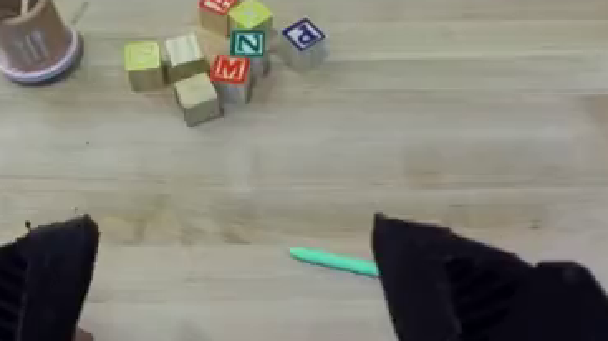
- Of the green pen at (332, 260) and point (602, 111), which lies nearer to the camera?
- The green pen at (332, 260) sits closer.
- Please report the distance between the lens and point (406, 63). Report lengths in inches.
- It's 22.5 inches away.
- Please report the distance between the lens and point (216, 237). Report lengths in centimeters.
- The depth is 47.0 centimeters.
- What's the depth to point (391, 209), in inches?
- Somewhere near 19.4 inches.
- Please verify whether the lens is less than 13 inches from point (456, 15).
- No
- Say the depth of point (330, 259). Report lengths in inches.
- I'd estimate 18.2 inches.
